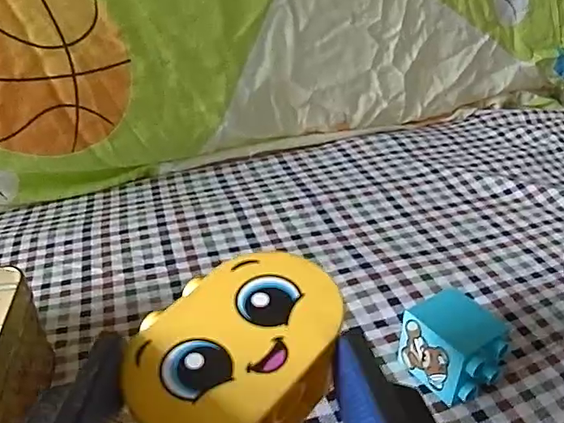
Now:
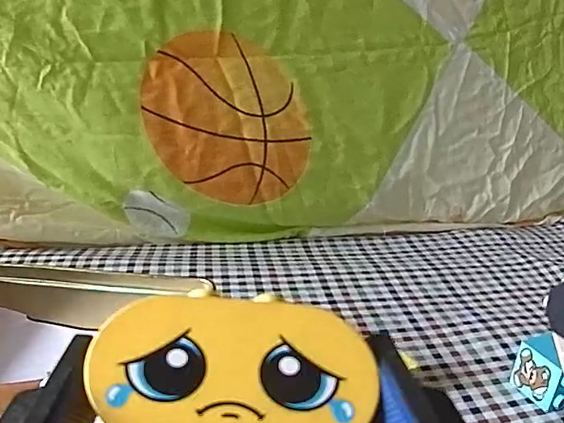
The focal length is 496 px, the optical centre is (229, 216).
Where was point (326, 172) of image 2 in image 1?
[158, 97]
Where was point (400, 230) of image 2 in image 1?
[271, 149]
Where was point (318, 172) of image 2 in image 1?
[148, 99]
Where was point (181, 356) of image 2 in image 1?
moved
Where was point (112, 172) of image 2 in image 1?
out of view
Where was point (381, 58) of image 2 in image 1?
out of view
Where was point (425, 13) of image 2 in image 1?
out of view
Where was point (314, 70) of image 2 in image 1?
out of view
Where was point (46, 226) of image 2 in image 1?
out of view
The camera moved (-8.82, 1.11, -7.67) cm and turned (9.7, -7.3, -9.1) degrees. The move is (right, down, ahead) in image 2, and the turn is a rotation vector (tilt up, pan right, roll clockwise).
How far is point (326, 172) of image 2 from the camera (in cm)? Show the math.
In image 1: (158, 97)
Lens distortion: small
Without the rotation = (158, 97) rotated by (-9.7, 7.3, 9.1) degrees = (235, 179)
Shift in x = 235 − 326 = -91 px
Pixels from centre = 235 − 229 = 6 px
Depth = (focal length × move right − pixels from centre × move ahead) ÷ shift = (496 × (-8.82) − 6 × (-7.67)) ÷ (-91) = (-4374.72 − (-46.02)) ÷ (-91) = -4328.7 ÷ (-91) = 47.6 cm
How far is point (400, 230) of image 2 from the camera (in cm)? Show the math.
In image 1: (271, 149)
Lens distortion: too large to triangulate
Depth by eye ≈ 51.1 cm
